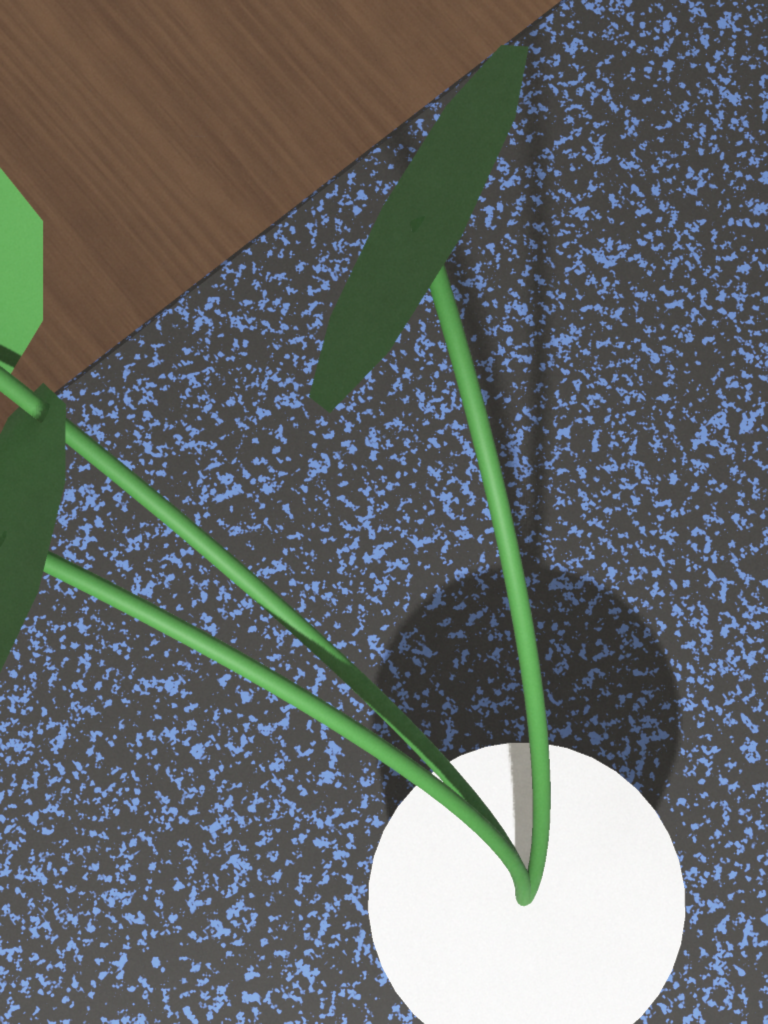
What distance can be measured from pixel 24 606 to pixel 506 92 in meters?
0.131

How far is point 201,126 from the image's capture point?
1354 mm

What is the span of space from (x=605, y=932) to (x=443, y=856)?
46 mm

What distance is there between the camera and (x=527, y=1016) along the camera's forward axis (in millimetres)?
562

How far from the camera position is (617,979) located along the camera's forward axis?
0.565 meters

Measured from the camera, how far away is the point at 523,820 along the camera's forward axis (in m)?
0.574

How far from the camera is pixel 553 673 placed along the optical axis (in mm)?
659

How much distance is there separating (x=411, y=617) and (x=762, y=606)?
0.106 m

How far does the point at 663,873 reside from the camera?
0.572 metres

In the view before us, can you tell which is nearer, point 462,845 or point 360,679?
point 360,679

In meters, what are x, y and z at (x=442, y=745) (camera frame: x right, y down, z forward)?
(0.017, 0.069, 0.653)

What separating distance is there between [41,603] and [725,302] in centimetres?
23.1

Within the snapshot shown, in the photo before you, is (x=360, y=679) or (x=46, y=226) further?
(x=46, y=226)

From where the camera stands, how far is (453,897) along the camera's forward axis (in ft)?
1.867

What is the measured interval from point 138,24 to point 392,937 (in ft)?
3.006

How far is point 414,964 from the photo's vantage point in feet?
1.853

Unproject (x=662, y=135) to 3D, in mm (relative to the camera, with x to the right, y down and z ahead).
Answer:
(89, -120, 703)

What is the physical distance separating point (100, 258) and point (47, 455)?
93.6cm

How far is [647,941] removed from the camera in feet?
1.861

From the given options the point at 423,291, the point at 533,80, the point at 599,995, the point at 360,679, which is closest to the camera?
the point at 423,291

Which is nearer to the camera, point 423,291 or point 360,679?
point 423,291

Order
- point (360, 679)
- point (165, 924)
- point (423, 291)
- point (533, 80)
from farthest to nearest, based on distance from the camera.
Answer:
point (533, 80) → point (165, 924) → point (360, 679) → point (423, 291)

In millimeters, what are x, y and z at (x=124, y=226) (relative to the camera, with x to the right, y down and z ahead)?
(-157, -173, 1337)
